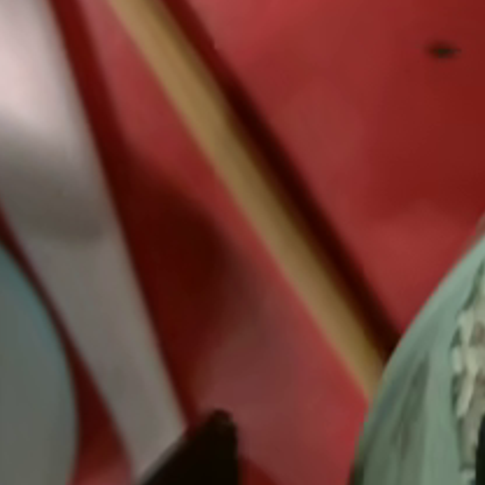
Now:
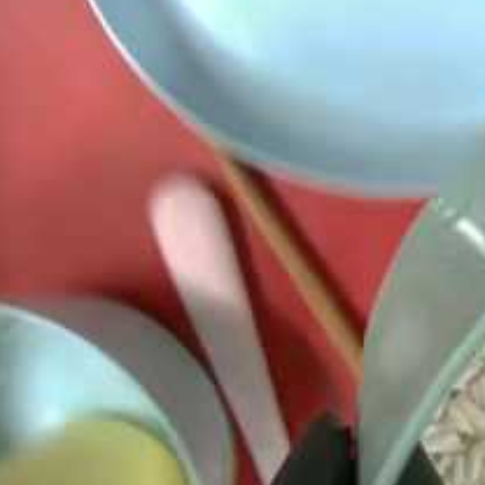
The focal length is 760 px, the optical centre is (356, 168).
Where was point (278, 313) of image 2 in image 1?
[143, 156]
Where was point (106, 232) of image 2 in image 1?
out of view
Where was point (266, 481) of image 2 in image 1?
[133, 437]
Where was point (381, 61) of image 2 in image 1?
out of view
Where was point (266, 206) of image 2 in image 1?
out of view
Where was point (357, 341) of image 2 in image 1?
[290, 213]
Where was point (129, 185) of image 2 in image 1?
out of view
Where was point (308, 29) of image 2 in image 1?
out of view
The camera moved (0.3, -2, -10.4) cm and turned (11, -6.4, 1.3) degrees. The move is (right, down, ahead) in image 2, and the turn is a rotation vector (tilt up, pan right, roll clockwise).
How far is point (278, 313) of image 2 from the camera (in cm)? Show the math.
Match in image 1: (143, 156)
Lens distortion: small
With the camera's turn undone = (143, 156) rotated by (-11, 6.4, -1.3) degrees = (231, 306)
Shift in x = 231 - 278 = -47 px
Pixels from centre = 231 - 356 = -125 px
Depth = (focal length * move right - pixels from centre * move ahead) / shift = (760 * 0.3 - (-125) * (-10.4)) / (-47) = (228 - 1300) / (-47) = -1072 / (-47) = 22.8 cm
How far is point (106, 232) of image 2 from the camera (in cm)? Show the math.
Match in image 1: out of view, so can't triangulate
Estimated depth: about 24.3 cm
